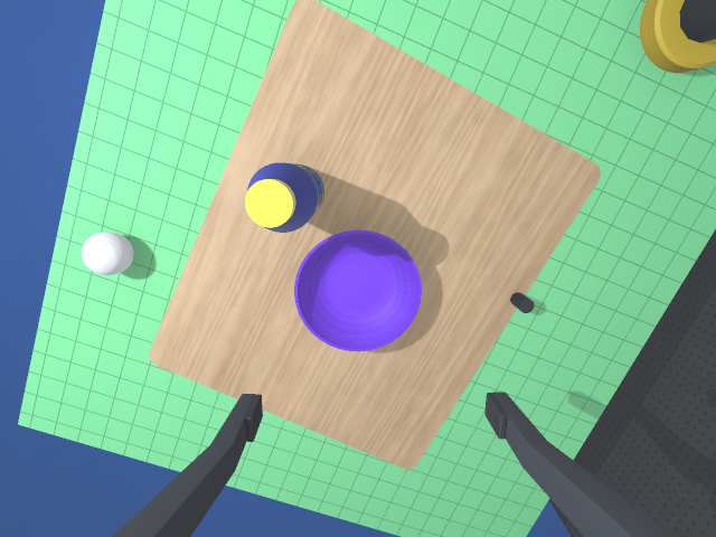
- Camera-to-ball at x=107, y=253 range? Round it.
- It's roughly 0.36 meters from the lens.
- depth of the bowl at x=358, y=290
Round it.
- It's about 0.41 meters away.
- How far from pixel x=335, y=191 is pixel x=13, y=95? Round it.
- Straight line: 1.12 meters.
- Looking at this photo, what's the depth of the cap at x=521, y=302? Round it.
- Approximately 0.40 meters.
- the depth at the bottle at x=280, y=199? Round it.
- About 0.24 meters.
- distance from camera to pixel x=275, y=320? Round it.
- It's 0.42 meters away.
